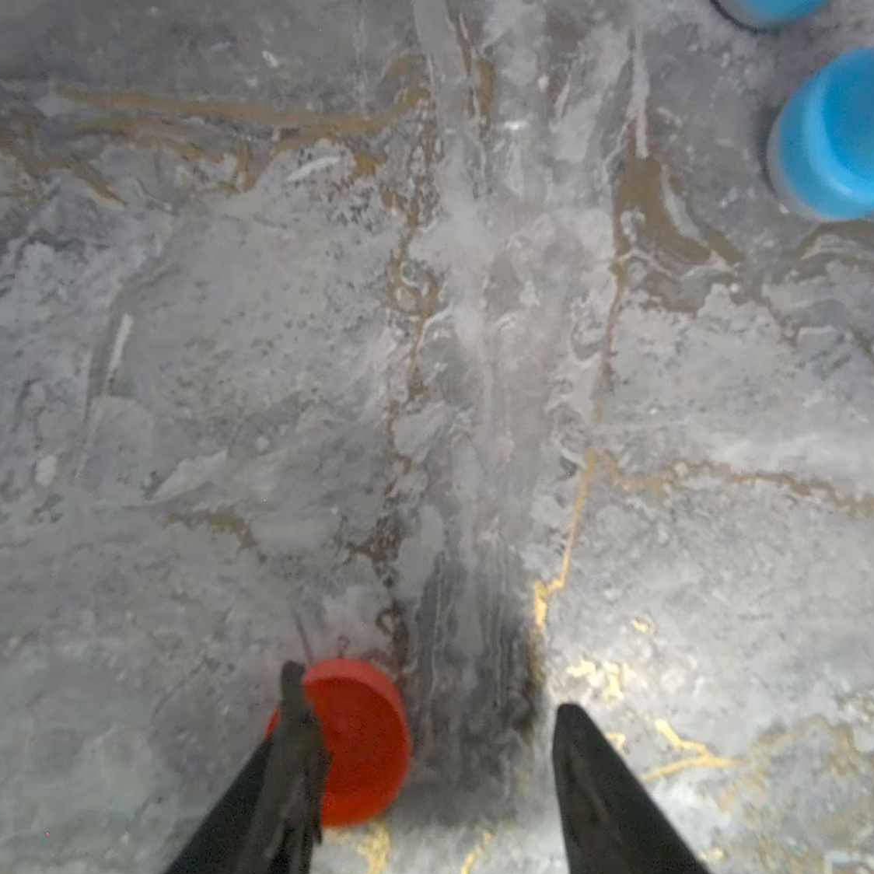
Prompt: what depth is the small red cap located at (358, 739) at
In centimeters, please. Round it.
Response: I'd estimate 10 cm.

